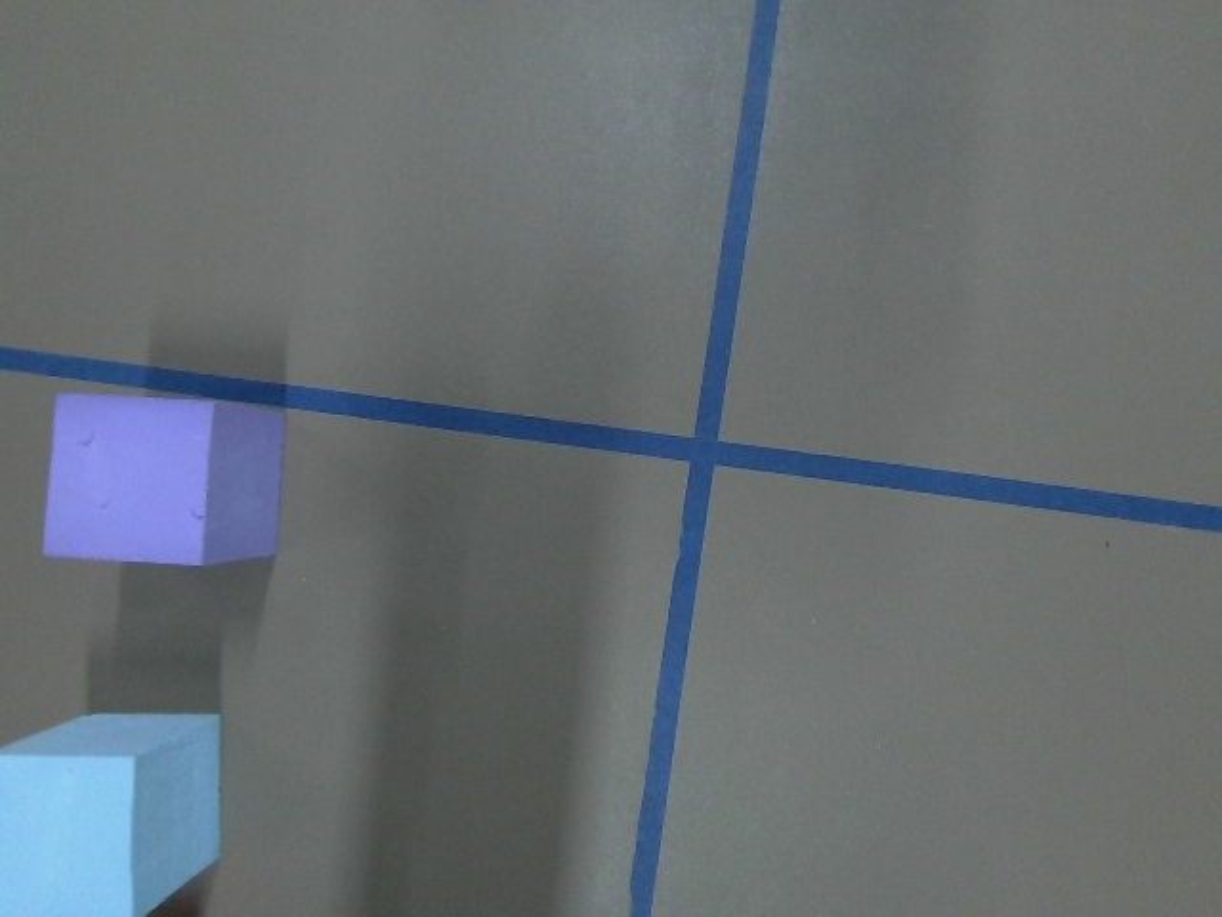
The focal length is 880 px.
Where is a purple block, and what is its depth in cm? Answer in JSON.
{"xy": [159, 478], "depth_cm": 32.2}
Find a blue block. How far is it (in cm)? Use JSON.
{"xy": [107, 793], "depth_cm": 31.5}
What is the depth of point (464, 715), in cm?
37.3
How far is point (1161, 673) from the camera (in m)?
0.358
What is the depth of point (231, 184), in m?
0.385
